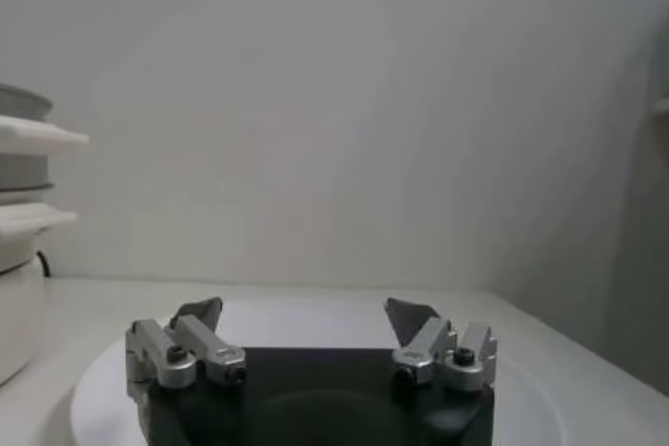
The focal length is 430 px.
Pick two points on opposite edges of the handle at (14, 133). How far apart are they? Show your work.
Physical span ~ 2.5 cm
Endpoints: (13, 153), (16, 117)
Apparent span = sqrt((16 - 13)**2 + (153 - 117)**2) = 36 px
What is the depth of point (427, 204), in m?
0.62
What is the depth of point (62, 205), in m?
0.61
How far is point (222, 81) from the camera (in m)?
0.60
